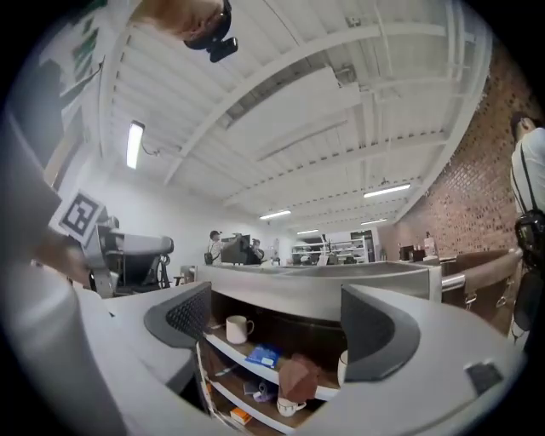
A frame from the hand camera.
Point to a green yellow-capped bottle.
No green yellow-capped bottle in this image.

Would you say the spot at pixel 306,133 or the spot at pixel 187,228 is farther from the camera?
spot at pixel 187,228

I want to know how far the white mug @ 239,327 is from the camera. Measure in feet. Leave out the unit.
1.3

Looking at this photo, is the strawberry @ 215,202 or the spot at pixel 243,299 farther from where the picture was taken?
Strawberry not found.

